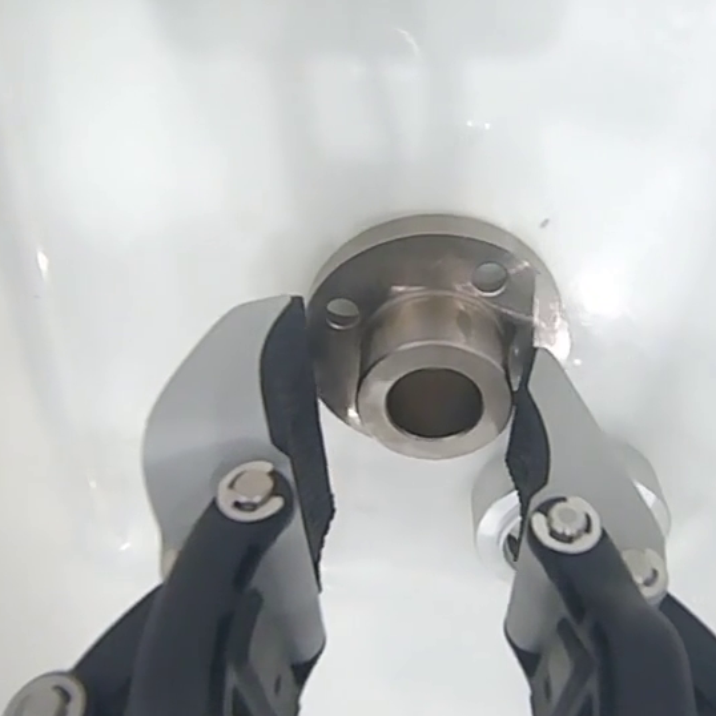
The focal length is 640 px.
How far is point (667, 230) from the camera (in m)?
0.125
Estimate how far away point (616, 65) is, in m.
0.107
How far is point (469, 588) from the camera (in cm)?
20.0
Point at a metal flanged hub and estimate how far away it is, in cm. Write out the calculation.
Position in the image: (433, 377)
Endpoints: (353, 426), (502, 231)
Apparent span = sqrt((502 - 353)**2 + (426 - 231)**2) = 245 px
Actual span ~ 4.8 cm
Distance from the camera = focal length * actual span / apparent span = 640 * 4.8 / 245 = 12.5 cm
